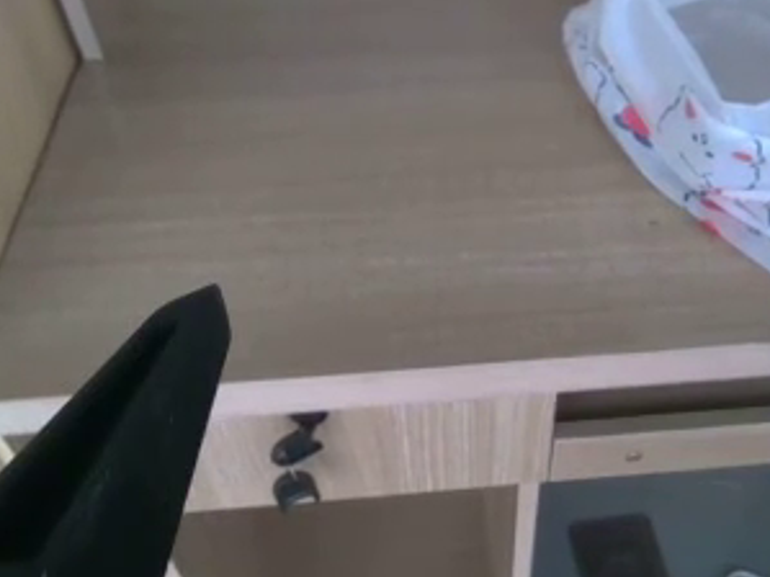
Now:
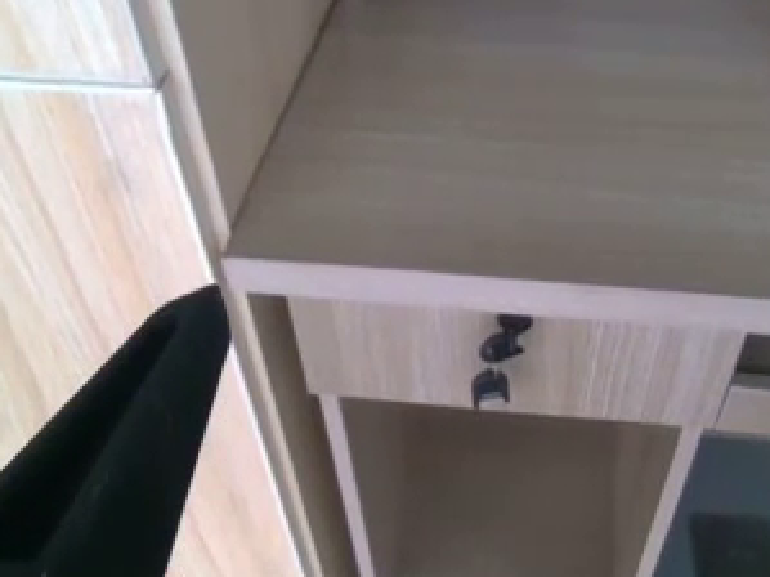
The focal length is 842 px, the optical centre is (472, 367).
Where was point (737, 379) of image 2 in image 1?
[559, 432]
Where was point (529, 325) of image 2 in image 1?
[324, 419]
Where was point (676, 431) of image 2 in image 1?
[513, 487]
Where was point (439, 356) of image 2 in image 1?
[236, 464]
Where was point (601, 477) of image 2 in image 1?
[470, 510]
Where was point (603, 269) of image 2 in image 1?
[390, 349]
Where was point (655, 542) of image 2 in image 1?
out of view
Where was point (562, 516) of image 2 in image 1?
[436, 558]
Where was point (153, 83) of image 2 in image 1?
out of view
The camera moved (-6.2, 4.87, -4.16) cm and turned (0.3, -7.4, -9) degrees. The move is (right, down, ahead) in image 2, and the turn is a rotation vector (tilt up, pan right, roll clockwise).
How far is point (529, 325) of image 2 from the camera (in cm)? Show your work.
Same point in image 1: (324, 419)
Lens distortion: small
Corrected for the turn = (324, 419) rotated by (-0.3, 7.4, 9) degrees = (427, 408)
Shift in x = 427 - 529 = -102 px
Pixels from centre = 427 - 472 = -45 px
Depth = (focal length * move right - pixels from centre * move ahead) / shift = (842 * (-6.2) - (-45) * (-4.16)) / (-102) = (-5220.4 - 187.2) / (-102) = -5407.6 / (-102) = 53.0 cm
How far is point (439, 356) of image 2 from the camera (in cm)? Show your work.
Same point in image 1: (236, 464)
Lens distortion: small
Corrected for the turn = (236, 464) rotated by (-0.3, 7.4, 9) degrees = (337, 437)
Shift in x = 337 - 439 = -102 px
Pixels from centre = 337 - 472 = -135 px
Depth = (focal length * move right - pixels from centre * move ahead) / shift = (842 * (-6.2) - (-135) * (-4.16)) / (-102) = (-5220.4 - 561.6) / (-102) = -5782 / (-102) = 56.7 cm
